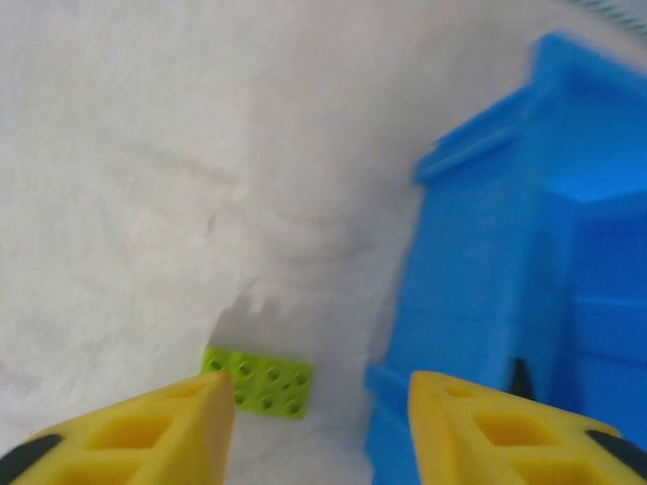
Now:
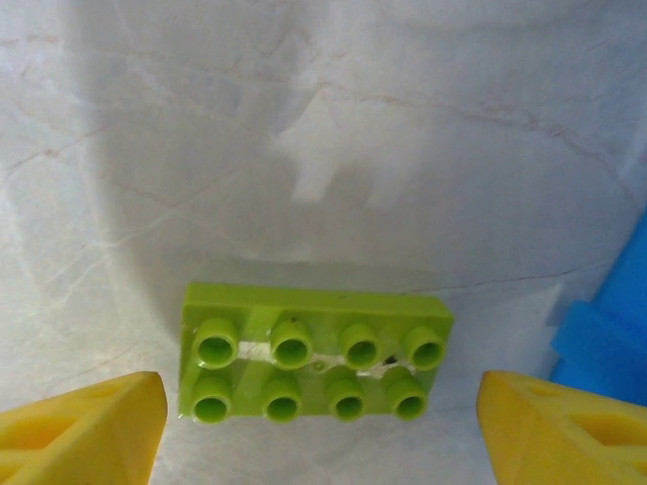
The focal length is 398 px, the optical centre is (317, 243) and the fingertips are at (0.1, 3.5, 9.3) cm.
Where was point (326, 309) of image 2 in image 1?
[259, 357]
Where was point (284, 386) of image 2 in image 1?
[239, 388]
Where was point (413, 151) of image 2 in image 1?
[293, 297]
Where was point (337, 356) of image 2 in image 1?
[262, 378]
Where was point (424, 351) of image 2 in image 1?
[298, 379]
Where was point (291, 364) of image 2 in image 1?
[243, 378]
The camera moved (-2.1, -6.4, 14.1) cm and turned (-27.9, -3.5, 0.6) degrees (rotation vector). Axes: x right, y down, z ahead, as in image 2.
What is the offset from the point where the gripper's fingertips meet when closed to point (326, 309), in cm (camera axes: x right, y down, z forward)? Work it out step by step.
Match in image 1: (259, 357)
Lens distortion: small
Without the rotation = (259, 357) rotated by (27.9, 3.5, -0.6) degrees = (285, 159)
Shift in y = 159 − 309 = -150 px
Pixels from centre = 159 − 243 = -84 px
Depth = (focal length × move down − pixels from centre × move ahead) ÷ shift = (398 × (-6.4) − (-84) × 14.1) ÷ (-150) = (-2547.2 − (-1184.4)) ÷ (-150) = -1362.8 ÷ (-150) = 9.1 cm
Right of the camera = (x − centre x) × depth ÷ focal length = (326 − 317) × 9.1 ÷ 398 = 0.2 cm
Down from the camera = (y − centre y) × depth ÷ focal length = (309 − 243) × 9.1 ÷ 398 = 1.5 cm
From the fingertips = (right, down, depth) − fingertips = (0.2, 1.5, 9.1) − (0.1, 3.5, 9.3) = (0.1, -2.0, -0.2) cm
Would the fingertips close on that exact spot? no
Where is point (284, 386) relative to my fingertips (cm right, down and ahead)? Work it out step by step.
Match in image 1: (239, 388)
Lens distortion: small
Without the rotation = (239, 388) rotated by (27.9, 3.5, -0.6) degrees = (268, 188)
Shift in y = 188 − 386 = -198 px
Pixels from centre = 188 − 243 = -55 px
Depth = (focal length × move down − pixels from centre × move ahead) ÷ shift = (398 × (-6.4) − (-55) × 14.1) ÷ (-198) = (-2547.2 − (-775.5)) ÷ (-198) = -1771.7 ÷ (-198) = 8.9 cm
Right of the camera = (x − centre x) × depth ÷ focal length = (284 − 317) × 8.9 ÷ 398 = -0.7 cm
Down from the camera = (y − centre y) × depth ÷ focal length = (386 − 243) × 8.9 ÷ 398 = 3.2 cm
From the fingertips = (right, down, depth) − fingertips = (-0.7, 3.2, 8.9) − (0.1, 3.5, 9.3) = (-0.8, -0.3, -0.4) cm
Would the fingertips close on that exact spot? yes
